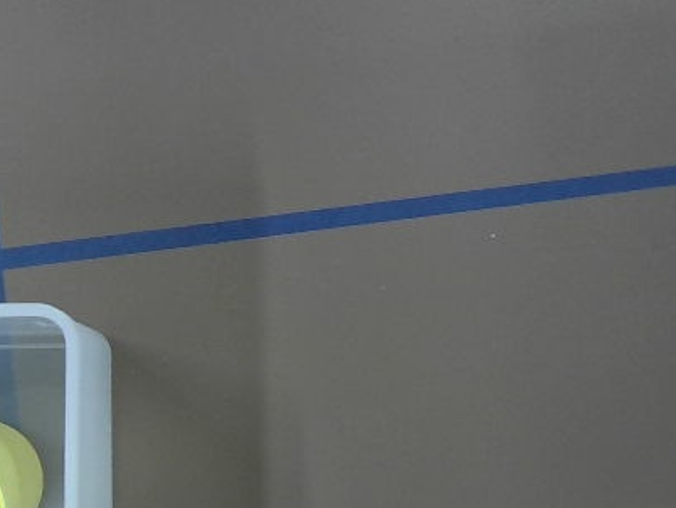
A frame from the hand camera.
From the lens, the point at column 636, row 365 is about 384 millimeters away.
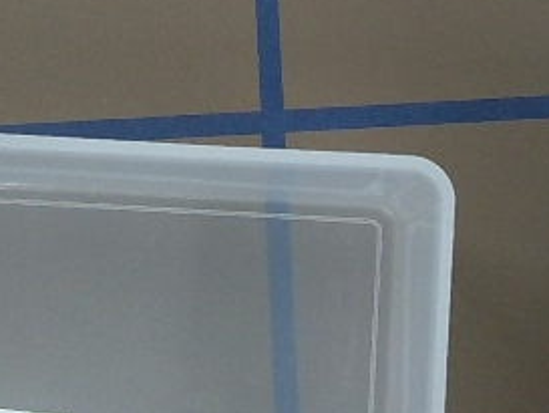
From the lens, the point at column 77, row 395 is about 395 millimeters away.
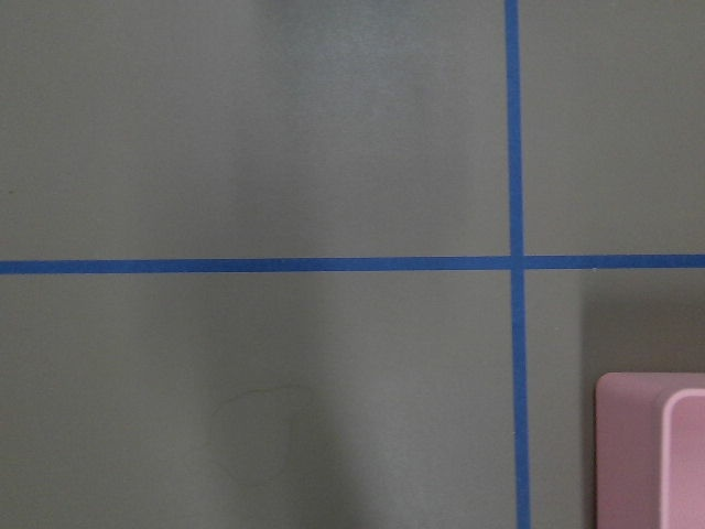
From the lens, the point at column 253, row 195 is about 384 millimeters away.
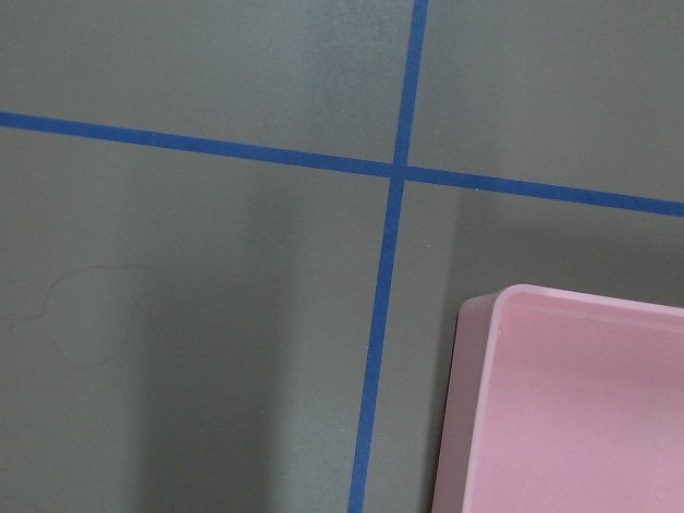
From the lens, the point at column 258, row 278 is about 351 millimeters away.
